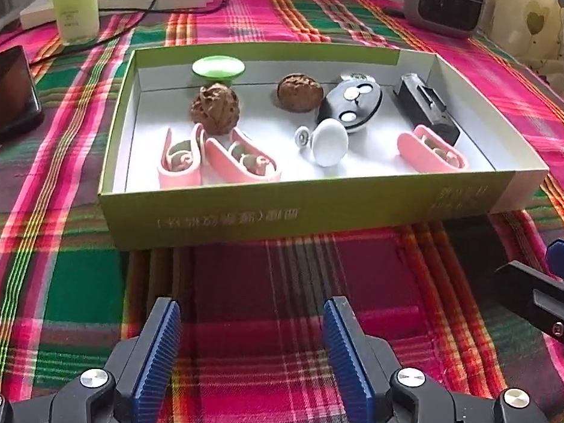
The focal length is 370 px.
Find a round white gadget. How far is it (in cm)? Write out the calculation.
Position in the image: (329, 138)
Endpoints: (311, 152), (340, 123)
Apparent size = √((340 - 311)² + (152 - 123)²) = 41 px
Actual size ≈ 2.2 cm
Distance from the camera = focal length × actual size / apparent size = 370 × 2.2 / 41 = 19.9 cm
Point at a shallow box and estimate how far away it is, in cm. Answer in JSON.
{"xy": [372, 190], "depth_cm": 15.1}
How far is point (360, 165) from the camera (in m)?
0.205
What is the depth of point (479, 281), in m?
0.155
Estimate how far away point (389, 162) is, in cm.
20.9
